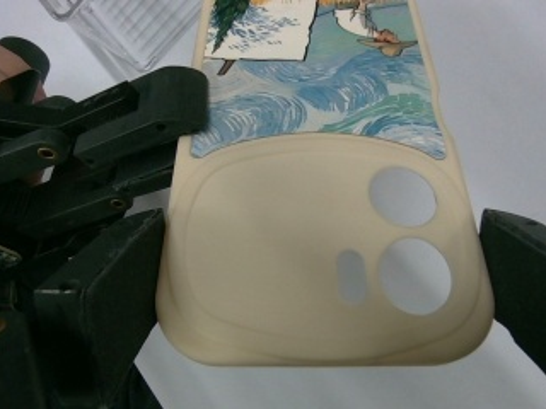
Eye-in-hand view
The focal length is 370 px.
Query: In terms of distance to the camera, which is greater: the surface at (190, 317) or the surface at (133, 62)? Use a full sentence.
Result: Between the surface at (133, 62) and the surface at (190, 317), the one that lies farther from the camera is the surface at (133, 62).
Query: Is the surface at (323, 152) less than 0.06 m away from where the picture was taken? Answer yes or no.
Result: no
Query: How far from the surface at (268, 293) is the surface at (444, 176)? Report lengths in meters. Use a full sentence.
Result: The distance separating the surface at (444, 176) and the surface at (268, 293) is roughly 0.051 m.
Query: How far does the camera sit from the surface at (343, 166)? Report lengths in meters. Use a full sentence.
Result: The distance between the lens and the surface at (343, 166) is 0.089 m.
